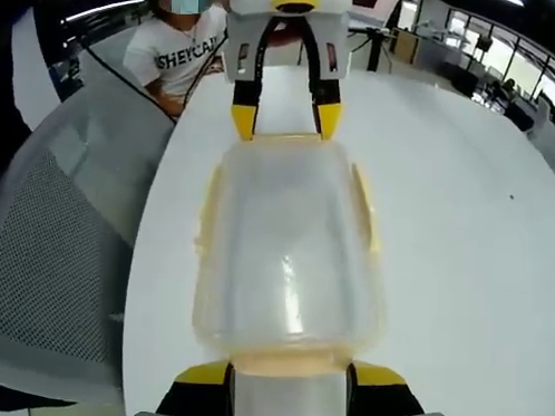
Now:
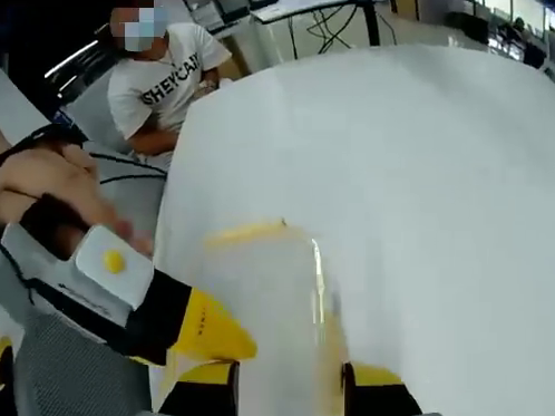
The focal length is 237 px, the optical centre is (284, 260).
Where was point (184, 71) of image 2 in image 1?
[200, 50]
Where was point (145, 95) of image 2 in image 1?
[160, 58]
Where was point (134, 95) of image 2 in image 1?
[152, 54]
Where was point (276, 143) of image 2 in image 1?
[287, 114]
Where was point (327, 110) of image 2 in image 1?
hidden
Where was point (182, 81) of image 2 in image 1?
[195, 58]
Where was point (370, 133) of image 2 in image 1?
[363, 123]
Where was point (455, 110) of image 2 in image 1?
[430, 126]
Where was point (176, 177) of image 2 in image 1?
[188, 123]
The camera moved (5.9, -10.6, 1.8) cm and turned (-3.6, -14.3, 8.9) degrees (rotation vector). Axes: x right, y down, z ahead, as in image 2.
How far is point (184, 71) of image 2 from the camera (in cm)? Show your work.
Match in image 1: (200, 50)
Lens distortion: too large to triangulate
Depth by eye ≈ 51.2 cm
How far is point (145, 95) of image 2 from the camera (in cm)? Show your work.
Match in image 1: (160, 58)
Lens distortion: too large to triangulate
Depth by eye ≈ 48.6 cm
